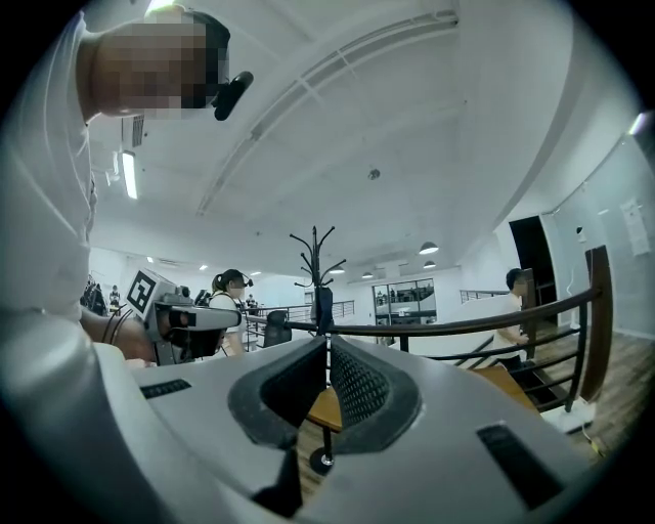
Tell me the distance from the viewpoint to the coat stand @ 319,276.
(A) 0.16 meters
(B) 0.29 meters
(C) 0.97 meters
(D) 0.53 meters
C
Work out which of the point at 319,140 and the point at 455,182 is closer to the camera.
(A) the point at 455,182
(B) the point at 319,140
B
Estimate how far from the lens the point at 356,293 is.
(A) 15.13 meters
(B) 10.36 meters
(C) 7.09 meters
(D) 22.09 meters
C
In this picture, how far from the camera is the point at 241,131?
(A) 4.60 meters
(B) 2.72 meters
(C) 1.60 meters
C
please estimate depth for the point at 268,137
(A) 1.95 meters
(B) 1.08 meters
A
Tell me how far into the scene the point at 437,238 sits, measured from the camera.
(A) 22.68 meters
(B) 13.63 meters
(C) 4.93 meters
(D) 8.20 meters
C
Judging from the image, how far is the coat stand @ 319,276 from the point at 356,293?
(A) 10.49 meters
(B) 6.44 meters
B
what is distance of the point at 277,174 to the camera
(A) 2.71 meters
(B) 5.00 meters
A
